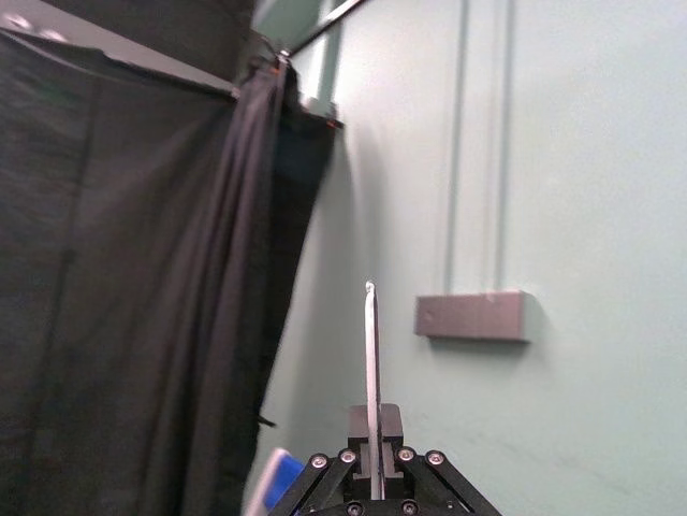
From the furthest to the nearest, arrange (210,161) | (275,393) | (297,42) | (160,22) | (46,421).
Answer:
(160,22) → (297,42) → (275,393) → (210,161) → (46,421)

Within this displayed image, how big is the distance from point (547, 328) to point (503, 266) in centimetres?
15.1

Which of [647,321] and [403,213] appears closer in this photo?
[647,321]

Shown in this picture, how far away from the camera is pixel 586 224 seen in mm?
714

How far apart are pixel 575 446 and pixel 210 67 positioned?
9.553ft

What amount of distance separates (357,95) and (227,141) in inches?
18.88

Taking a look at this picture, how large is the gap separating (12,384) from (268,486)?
0.833 m

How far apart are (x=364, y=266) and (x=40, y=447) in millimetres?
941

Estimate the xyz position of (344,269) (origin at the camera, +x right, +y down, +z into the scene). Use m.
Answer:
(-0.011, 0.013, 1.293)

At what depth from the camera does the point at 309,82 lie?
1.808 m

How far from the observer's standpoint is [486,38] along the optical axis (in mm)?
994

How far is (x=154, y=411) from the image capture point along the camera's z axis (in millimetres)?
1072

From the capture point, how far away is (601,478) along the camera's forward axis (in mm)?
616

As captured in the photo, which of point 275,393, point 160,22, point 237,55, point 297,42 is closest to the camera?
point 275,393

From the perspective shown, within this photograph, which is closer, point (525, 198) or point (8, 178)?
point (525, 198)

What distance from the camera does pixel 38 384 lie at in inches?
41.43

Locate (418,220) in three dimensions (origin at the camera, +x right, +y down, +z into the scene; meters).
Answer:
(0.177, -0.110, 1.063)

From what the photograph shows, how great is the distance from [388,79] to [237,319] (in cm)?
86.3

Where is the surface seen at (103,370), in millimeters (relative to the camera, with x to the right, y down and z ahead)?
(-645, 279, 1109)

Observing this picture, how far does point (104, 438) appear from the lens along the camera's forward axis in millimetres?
1072

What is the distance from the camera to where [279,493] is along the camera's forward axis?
1.915ft

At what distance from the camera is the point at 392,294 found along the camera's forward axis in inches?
42.83

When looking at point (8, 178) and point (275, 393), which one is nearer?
point (8, 178)
